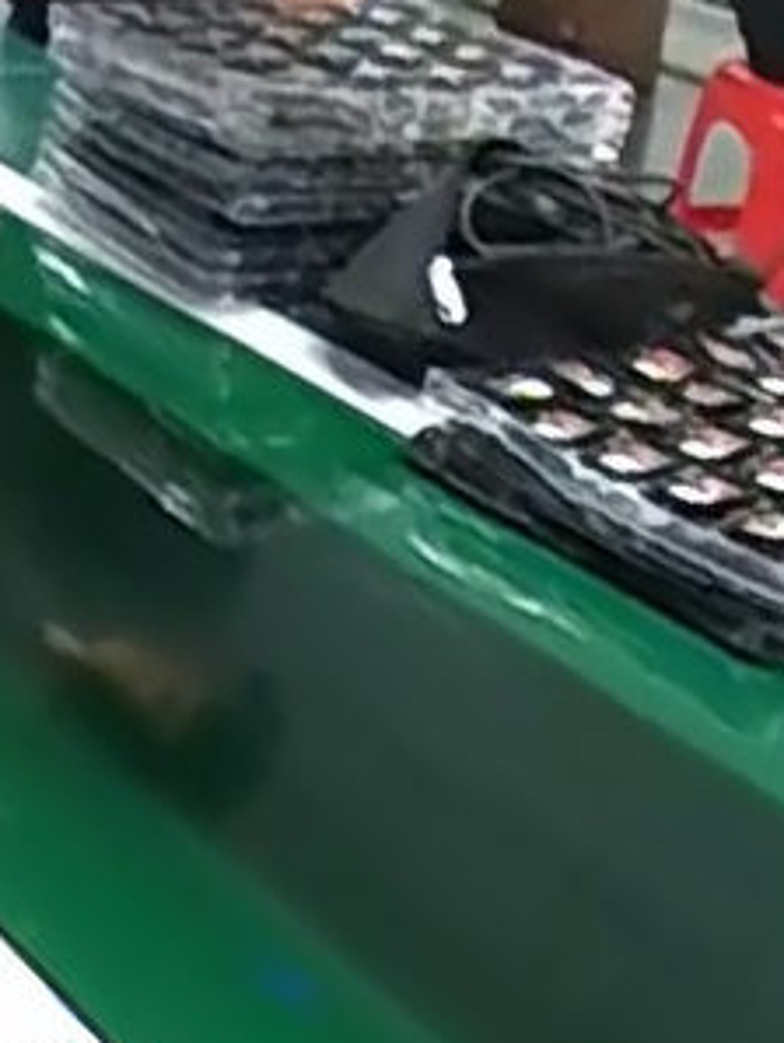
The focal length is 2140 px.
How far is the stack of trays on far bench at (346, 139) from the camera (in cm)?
139.8
